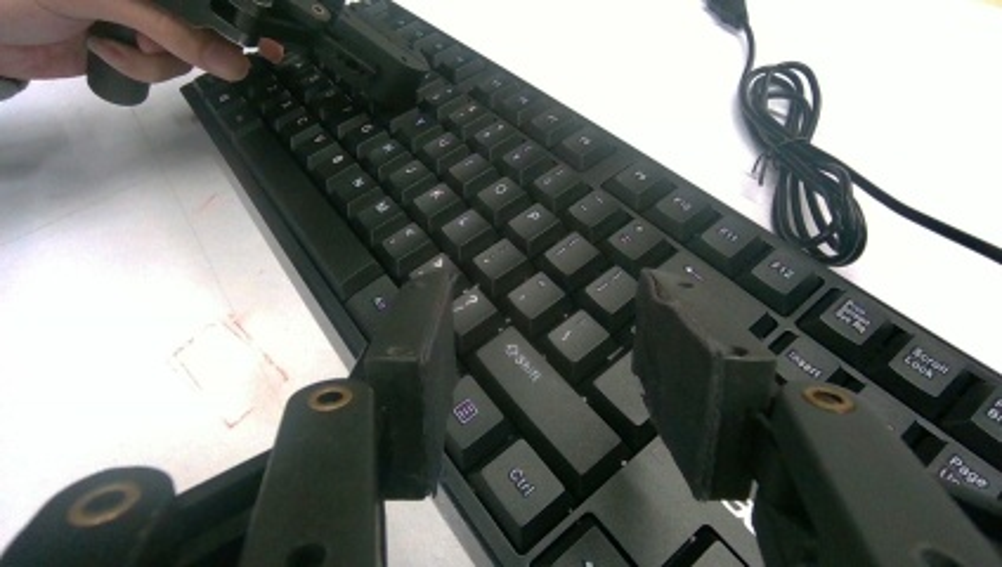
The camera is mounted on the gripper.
1. How wide is the Ctrl key at pixel column 523, row 494, for grasping purposes in centimetres?
~1.7 centimetres
2. Which is the far one, the Ctrl key at pixel column 523, row 494 or the keyboard?
The keyboard
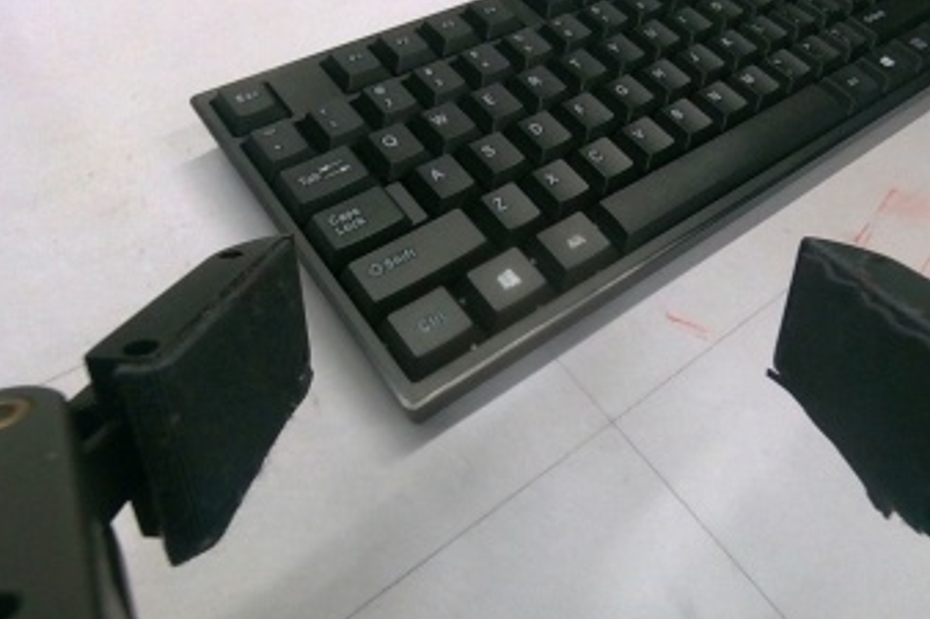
3. Which is the far one, the Ctrl key at pixel column 427, row 331 or the keyboard?
The keyboard
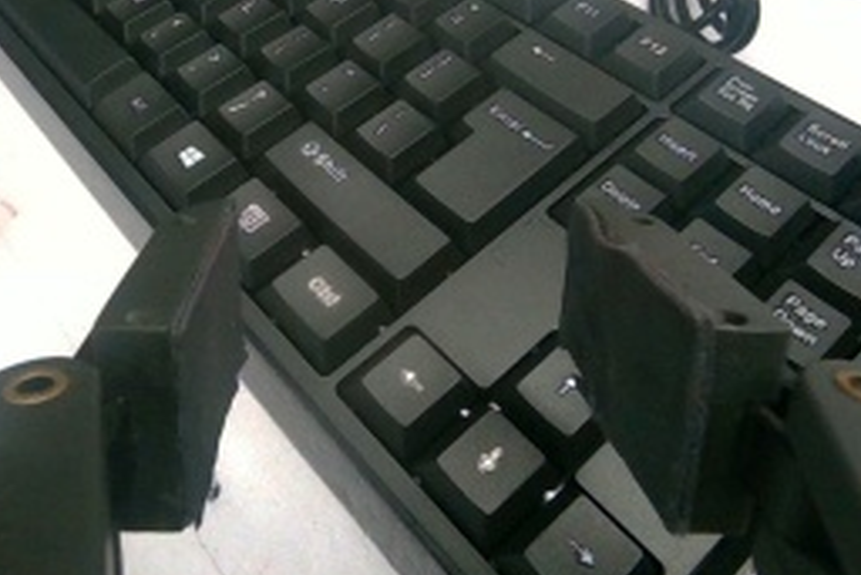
4. Which is the far one, the keyboard or the Ctrl key at pixel column 321, row 304?
The keyboard
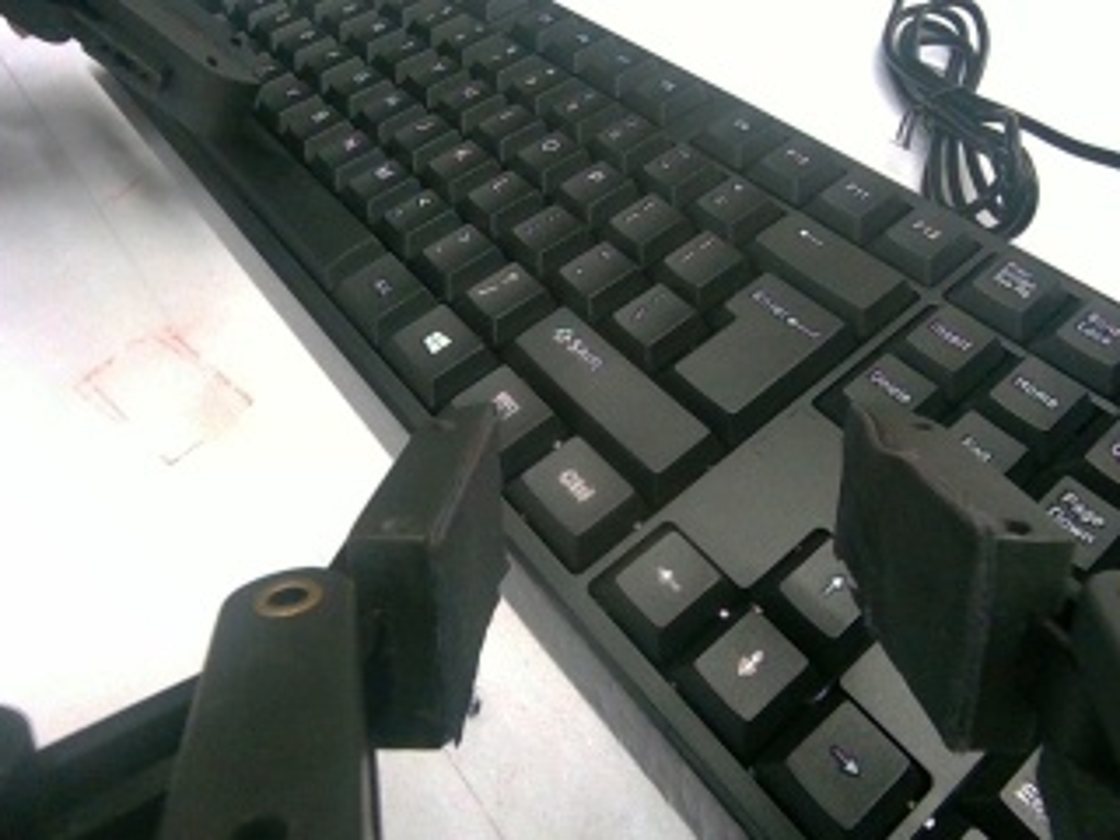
5. Which is the far one, the Ctrl key at pixel column 572, row 495 or the keyboard?
The keyboard
